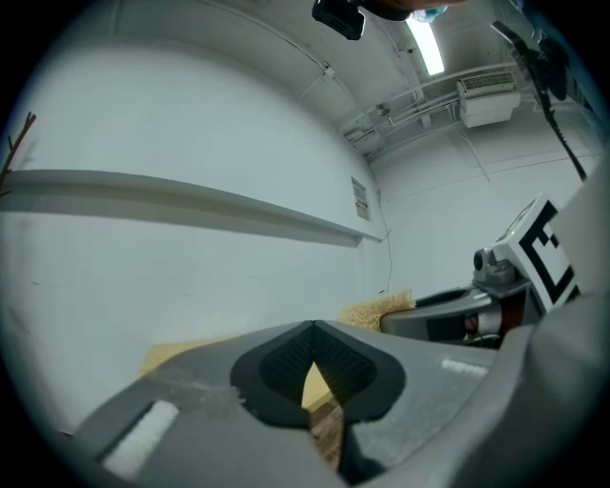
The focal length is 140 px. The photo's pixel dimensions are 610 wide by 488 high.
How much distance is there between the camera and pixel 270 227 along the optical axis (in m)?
0.94

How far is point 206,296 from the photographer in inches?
24.23

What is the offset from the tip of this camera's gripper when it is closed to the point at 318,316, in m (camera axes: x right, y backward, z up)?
(0.082, -1.018, -0.536)

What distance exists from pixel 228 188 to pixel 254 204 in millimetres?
179

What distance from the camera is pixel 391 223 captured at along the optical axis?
2.03 metres

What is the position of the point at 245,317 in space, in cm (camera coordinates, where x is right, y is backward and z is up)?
(-35.5, -73.3, -40.8)

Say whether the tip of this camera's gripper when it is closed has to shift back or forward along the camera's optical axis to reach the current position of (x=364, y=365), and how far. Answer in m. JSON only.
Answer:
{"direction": "back", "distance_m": 0.056}

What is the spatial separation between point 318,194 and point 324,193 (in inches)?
3.43

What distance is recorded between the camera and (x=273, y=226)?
3.148ft

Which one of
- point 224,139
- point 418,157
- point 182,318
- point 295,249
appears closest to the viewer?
point 182,318

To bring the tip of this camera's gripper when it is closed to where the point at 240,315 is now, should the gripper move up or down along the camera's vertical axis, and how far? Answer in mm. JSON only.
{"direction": "down", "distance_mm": 336}

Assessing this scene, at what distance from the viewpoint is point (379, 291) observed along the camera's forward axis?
186.9cm

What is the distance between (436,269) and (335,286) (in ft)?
4.60

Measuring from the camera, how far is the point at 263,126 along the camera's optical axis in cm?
83.1

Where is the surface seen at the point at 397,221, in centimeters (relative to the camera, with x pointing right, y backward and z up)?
(135.1, -195.3, 37.0)

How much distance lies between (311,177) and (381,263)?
5.433ft

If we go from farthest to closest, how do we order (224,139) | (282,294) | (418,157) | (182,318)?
(418,157) → (282,294) → (224,139) → (182,318)

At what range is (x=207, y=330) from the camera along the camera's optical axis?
57.9 centimetres

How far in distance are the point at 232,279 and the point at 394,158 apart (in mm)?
2778

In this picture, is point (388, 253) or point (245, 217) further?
point (388, 253)

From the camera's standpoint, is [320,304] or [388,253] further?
[388,253]

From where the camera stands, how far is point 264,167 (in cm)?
79.9

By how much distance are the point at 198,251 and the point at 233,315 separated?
15.27 inches

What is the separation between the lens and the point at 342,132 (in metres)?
1.75

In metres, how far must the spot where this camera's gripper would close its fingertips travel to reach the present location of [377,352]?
0.06

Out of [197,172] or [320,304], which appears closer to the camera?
[197,172]

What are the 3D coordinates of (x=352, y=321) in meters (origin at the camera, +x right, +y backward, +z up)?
(0.048, -0.142, -0.082)
